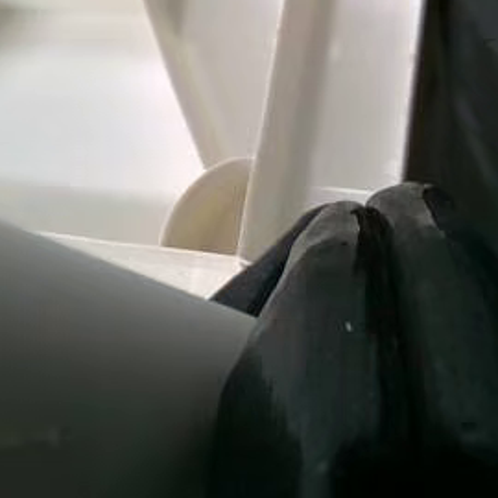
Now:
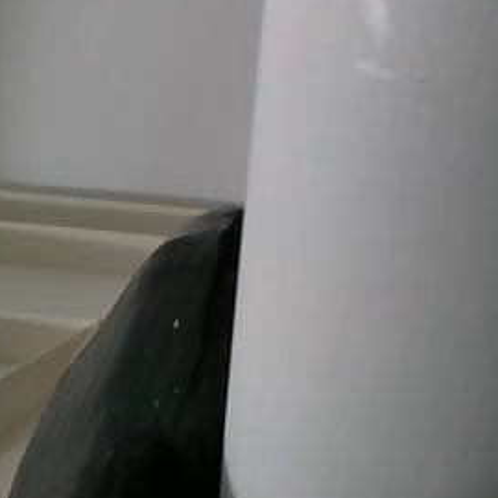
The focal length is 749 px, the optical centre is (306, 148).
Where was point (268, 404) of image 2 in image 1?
out of view
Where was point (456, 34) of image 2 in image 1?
out of view
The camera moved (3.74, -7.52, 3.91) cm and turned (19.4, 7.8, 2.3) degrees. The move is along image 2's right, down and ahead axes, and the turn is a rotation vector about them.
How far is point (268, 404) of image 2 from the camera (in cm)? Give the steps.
Same point in image 1: out of view, so can't triangulate
Depth ≈ 5.7 cm
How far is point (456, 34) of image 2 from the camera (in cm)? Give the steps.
Same point in image 1: out of view, so can't triangulate
Depth ≈ 5.8 cm
